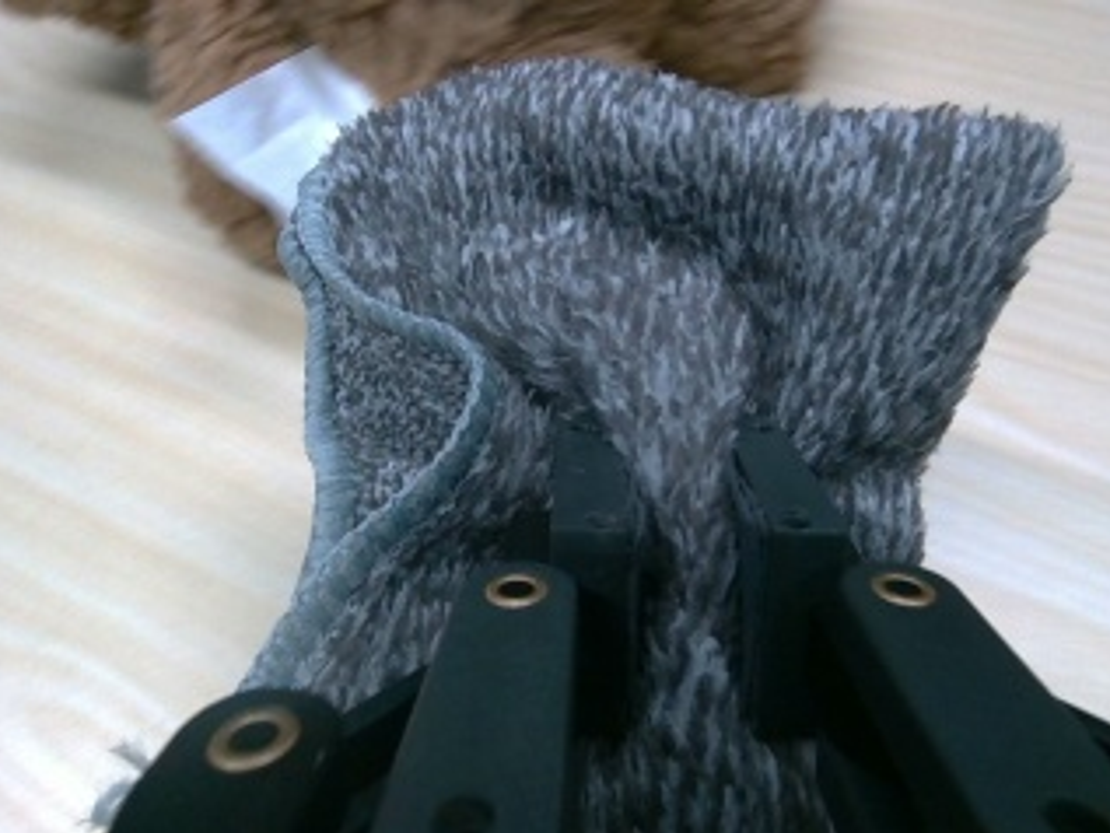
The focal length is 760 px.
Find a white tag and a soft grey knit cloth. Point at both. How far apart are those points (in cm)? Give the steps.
White tag: at (260, 131), depth ≈ 21.7 cm
Soft grey knit cloth: at (642, 250), depth ≈ 12.1 cm
Gap in the image plane ≈ 11.8 cm
Depth gap = 21.7 − 12.1 = 9.6 cm
Distance = √(gap in the image plane² + depth gap²) = √(11.8² + 9.6²) = 15.2 cm
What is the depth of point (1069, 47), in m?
0.316
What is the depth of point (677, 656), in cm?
8.5
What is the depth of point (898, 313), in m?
0.106
